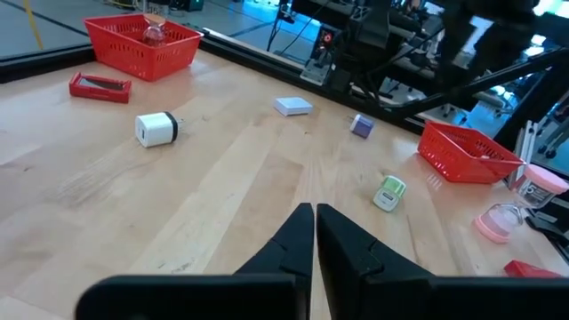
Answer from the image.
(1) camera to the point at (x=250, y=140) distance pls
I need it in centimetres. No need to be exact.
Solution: 38 centimetres
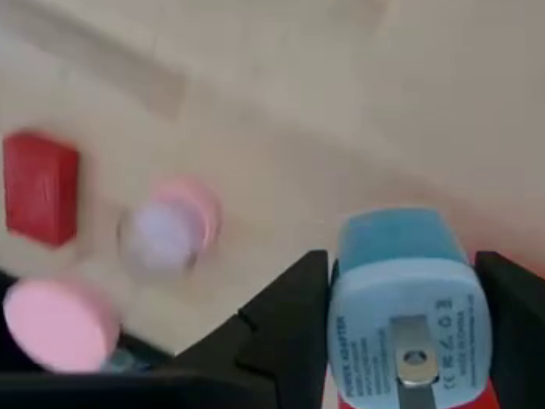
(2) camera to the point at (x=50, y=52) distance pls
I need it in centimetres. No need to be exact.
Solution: 28 centimetres
